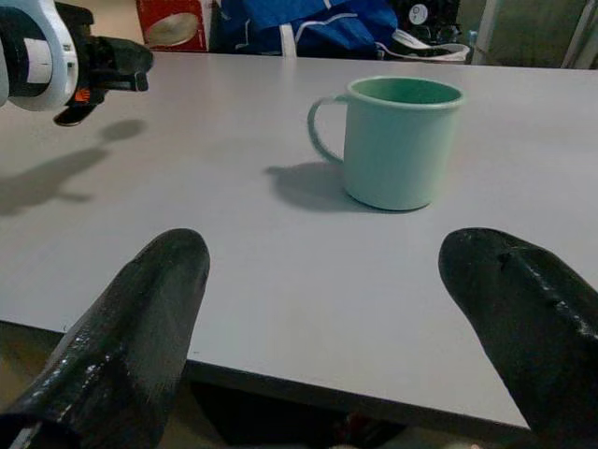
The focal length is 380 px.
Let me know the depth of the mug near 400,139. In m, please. 0.246 metres
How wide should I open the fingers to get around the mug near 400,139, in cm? 7.7 centimetres
